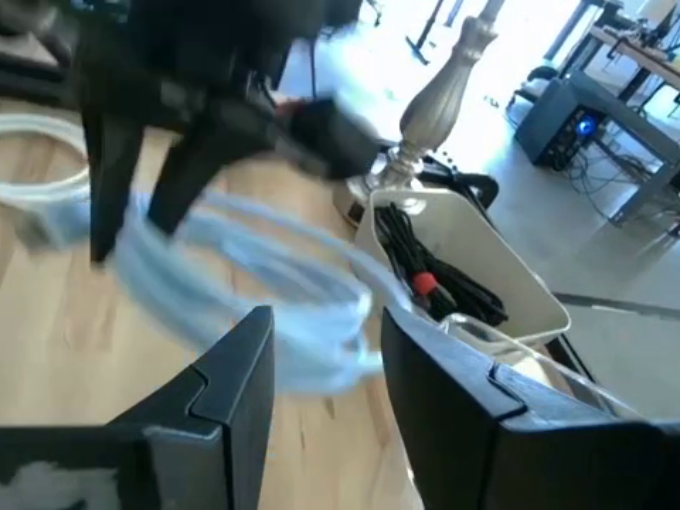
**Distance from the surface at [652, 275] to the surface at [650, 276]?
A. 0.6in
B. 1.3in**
B

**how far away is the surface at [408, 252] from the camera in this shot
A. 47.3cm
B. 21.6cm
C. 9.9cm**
A

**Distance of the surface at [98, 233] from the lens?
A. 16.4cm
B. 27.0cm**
A

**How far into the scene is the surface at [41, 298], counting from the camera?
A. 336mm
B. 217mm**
A

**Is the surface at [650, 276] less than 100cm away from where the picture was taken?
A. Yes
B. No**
B

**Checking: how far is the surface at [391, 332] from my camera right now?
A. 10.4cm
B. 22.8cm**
A

